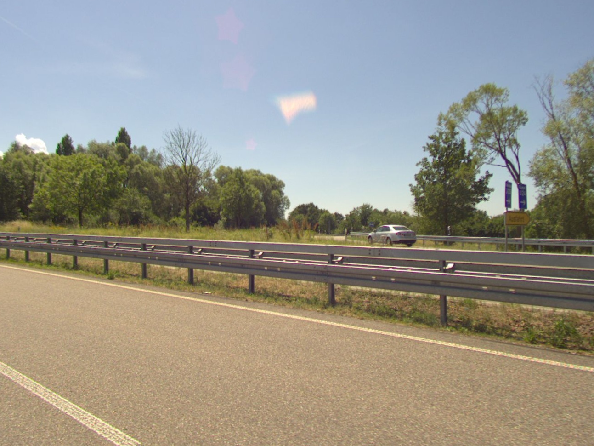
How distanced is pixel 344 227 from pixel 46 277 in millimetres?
20001

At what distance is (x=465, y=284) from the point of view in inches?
260

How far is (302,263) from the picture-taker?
8151 mm

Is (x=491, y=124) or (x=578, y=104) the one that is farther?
(x=491, y=124)

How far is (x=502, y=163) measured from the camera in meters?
30.7

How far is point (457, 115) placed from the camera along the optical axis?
29.8 m

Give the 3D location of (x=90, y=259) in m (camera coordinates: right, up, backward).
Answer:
(-6.94, -1.20, -14.92)

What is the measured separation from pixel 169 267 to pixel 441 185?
26500 mm

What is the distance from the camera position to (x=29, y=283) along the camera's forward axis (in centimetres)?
1016

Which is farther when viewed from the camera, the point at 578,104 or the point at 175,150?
the point at 175,150

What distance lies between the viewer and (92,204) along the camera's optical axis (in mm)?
51055

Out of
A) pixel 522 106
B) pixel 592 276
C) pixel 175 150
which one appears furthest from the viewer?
pixel 175 150

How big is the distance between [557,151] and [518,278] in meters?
23.8

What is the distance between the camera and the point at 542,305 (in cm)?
704

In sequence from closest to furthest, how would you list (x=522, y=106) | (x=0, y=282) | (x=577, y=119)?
(x=0, y=282)
(x=577, y=119)
(x=522, y=106)

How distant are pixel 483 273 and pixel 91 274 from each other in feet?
30.6

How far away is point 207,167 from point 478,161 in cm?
2133

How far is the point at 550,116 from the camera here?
27031 millimetres

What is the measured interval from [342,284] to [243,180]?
55.5 meters

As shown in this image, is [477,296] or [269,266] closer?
[477,296]

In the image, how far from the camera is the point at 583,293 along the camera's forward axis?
569 cm

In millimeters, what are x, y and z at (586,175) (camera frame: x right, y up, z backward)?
(15459, 2491, -25871)

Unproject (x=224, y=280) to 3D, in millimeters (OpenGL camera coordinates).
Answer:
(-1671, -1283, -10443)
